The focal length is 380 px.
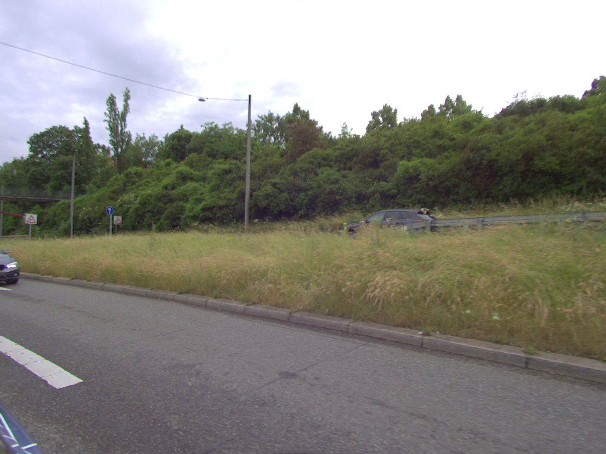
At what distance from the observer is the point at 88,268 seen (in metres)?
11.6

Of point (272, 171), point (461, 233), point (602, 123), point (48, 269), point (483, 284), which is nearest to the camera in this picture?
point (483, 284)

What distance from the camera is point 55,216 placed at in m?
55.4

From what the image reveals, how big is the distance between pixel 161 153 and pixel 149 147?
7.16 m

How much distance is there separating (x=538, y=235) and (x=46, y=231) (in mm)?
65759

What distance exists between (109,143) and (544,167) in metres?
62.4

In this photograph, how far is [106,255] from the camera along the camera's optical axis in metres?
12.4

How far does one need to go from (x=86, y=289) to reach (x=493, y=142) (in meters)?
21.9

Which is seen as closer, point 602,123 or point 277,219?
point 602,123

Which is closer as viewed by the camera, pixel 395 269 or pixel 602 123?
pixel 395 269

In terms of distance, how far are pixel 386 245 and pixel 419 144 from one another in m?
22.4

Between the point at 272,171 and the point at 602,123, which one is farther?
the point at 272,171

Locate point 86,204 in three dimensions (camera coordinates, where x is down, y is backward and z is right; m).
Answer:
(-3.07, -53.90, -31.15)

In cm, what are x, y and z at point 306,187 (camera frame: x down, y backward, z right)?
(-312, -3027, 28)

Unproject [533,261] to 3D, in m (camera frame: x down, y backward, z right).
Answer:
(0.51, -5.66, 3.42)

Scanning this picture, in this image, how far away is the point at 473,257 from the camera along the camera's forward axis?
5.98 m

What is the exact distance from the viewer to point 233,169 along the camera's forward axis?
38.2 m

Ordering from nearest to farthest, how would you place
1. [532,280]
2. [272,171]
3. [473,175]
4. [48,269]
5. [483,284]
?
[532,280] → [483,284] → [48,269] → [473,175] → [272,171]

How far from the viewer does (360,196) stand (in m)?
26.4

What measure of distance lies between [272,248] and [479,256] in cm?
521

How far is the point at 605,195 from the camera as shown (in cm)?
1951

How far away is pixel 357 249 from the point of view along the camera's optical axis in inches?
327

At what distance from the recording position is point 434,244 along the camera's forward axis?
7459mm
